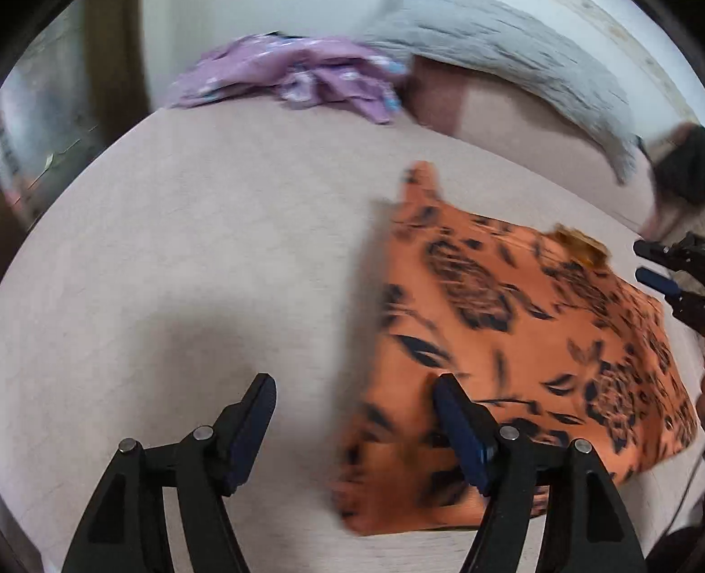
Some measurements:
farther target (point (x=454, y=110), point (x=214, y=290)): Point (x=454, y=110)
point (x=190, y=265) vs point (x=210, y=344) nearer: Point (x=210, y=344)
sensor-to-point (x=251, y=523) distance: 9.0 centimeters
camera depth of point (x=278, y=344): 15.2 centimeters
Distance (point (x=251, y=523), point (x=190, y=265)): 16.9 centimeters
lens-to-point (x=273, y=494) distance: 10.2 centimeters
